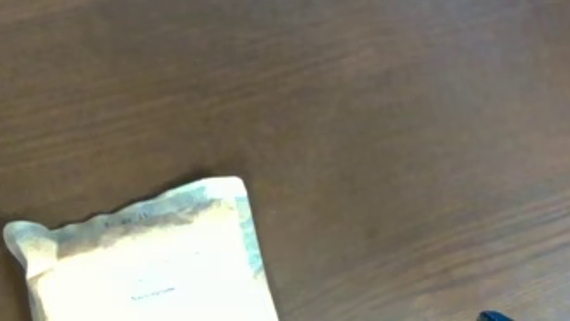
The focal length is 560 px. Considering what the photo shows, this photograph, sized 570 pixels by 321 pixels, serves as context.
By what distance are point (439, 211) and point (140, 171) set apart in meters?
0.211

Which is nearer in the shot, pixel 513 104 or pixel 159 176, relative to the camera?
pixel 159 176

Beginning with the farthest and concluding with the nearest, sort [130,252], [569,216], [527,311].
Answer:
[569,216] > [527,311] > [130,252]

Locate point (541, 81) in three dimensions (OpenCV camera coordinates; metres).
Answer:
(0.197, -0.062, 0.473)

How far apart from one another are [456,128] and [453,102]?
20mm

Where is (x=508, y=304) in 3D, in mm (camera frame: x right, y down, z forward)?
(151, 99, 415)

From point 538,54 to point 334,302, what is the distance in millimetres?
265

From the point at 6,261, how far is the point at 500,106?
0.371 metres

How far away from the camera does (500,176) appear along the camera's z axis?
44.0 centimetres

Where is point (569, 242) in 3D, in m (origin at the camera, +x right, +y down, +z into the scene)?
(0.202, 0.059, 0.442)

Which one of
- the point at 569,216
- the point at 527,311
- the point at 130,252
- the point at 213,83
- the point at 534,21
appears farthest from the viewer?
the point at 534,21

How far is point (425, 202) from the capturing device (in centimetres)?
41.6

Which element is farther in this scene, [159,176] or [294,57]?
[294,57]

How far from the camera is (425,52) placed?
0.448 m

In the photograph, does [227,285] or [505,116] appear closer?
[227,285]

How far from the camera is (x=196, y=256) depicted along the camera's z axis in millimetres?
336

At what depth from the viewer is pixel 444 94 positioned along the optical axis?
444 mm

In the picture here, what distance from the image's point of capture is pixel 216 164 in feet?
1.231

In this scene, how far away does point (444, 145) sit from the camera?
17.01 inches

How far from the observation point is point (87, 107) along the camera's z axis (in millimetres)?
357

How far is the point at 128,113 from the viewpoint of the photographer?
1.198 feet

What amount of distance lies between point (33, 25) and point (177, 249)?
182mm

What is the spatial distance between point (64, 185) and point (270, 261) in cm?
14.1
